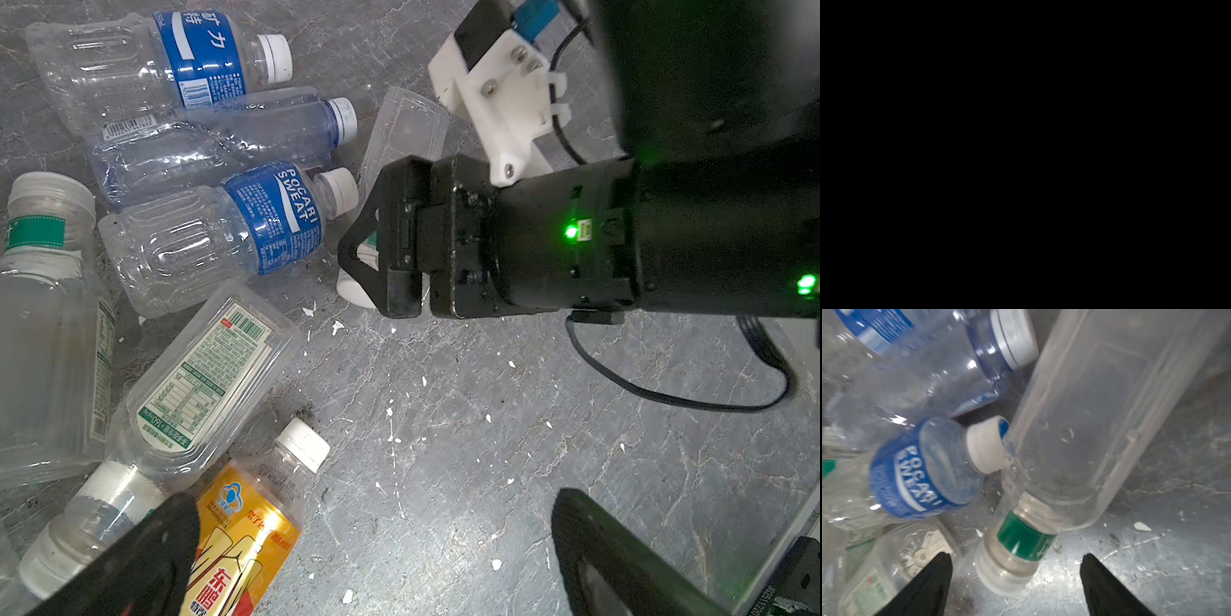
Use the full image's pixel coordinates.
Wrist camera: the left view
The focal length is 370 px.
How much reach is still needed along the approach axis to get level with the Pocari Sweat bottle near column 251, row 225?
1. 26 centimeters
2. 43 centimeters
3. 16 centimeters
3
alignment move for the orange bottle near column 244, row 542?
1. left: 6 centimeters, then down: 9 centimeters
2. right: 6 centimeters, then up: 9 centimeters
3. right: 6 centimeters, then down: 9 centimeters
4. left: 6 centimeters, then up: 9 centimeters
1
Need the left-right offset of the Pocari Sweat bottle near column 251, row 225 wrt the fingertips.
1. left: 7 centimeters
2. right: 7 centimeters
1
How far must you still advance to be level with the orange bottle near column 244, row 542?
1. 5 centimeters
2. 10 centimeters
1
